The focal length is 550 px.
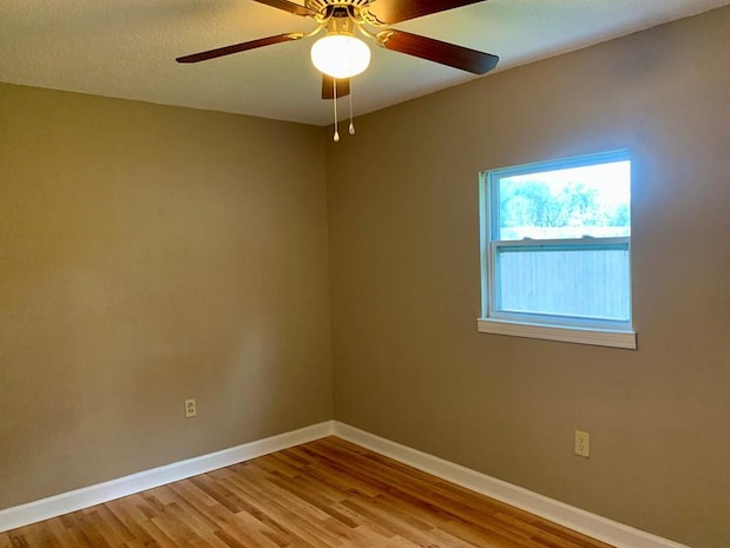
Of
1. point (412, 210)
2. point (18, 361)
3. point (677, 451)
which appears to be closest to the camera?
point (677, 451)

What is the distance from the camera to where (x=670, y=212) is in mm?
2394

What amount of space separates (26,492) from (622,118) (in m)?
3.62

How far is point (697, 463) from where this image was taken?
2358 mm

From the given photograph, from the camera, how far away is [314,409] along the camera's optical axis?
4.23 m

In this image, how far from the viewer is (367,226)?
393cm

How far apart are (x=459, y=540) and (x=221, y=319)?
6.68 ft

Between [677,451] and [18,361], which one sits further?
[18,361]

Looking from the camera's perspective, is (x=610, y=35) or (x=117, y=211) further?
(x=117, y=211)

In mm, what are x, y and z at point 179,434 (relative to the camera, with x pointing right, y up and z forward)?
(-1202, -1041, 3580)

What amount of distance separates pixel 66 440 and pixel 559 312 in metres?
2.84

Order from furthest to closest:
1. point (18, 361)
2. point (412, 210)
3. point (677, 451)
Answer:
point (412, 210), point (18, 361), point (677, 451)

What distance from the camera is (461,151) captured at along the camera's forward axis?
3.25 meters

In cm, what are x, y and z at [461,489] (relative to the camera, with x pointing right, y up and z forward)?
(57, -128, 327)

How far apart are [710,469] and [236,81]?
2.96m

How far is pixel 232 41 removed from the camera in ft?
8.02

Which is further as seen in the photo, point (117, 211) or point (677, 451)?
point (117, 211)

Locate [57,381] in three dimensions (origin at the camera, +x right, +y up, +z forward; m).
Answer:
(-1.74, -0.61, 3.11)

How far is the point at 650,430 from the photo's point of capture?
8.21 feet

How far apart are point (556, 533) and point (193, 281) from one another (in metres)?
2.57

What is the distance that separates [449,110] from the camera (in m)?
3.30

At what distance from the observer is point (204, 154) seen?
12.0ft

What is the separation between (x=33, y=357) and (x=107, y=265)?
0.64 meters
